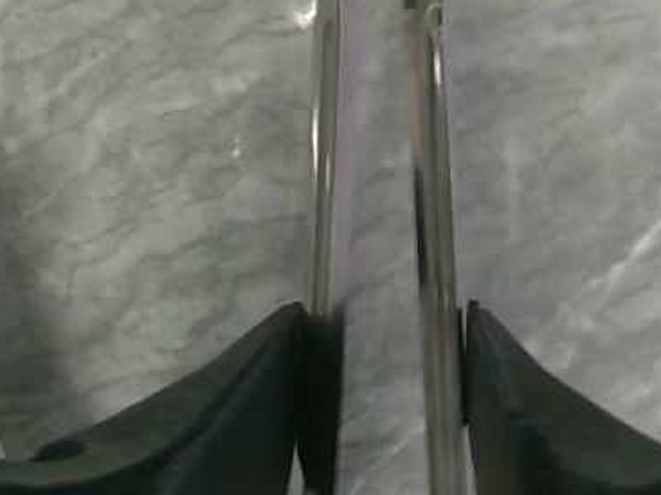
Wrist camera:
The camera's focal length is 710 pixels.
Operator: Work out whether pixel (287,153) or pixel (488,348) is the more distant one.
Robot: Pixel (287,153)
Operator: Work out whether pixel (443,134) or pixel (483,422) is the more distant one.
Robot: Pixel (443,134)
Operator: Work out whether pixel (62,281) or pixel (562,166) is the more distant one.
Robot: Pixel (562,166)
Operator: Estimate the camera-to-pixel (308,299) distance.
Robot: About 0.175 metres
